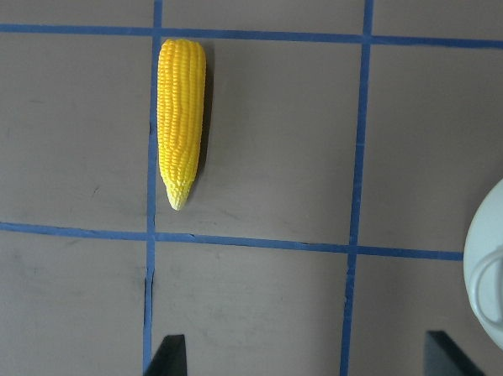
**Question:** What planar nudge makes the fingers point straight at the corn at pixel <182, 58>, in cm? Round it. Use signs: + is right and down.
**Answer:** (-11, -18)

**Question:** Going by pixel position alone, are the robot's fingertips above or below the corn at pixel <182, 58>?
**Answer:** below

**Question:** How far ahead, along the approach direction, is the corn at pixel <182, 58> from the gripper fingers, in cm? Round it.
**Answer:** 26

